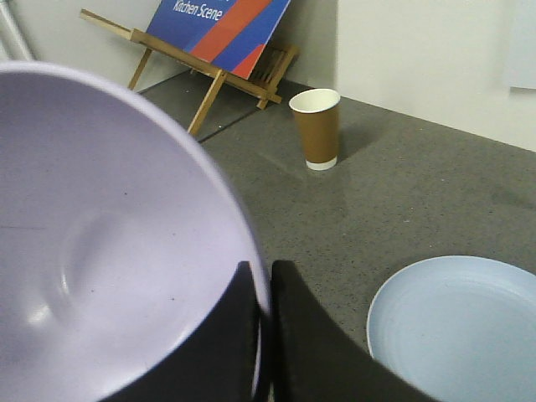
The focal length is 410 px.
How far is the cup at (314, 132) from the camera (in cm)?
75.8
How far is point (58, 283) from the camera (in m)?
0.159
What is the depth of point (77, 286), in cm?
16.0
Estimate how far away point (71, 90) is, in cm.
11.8
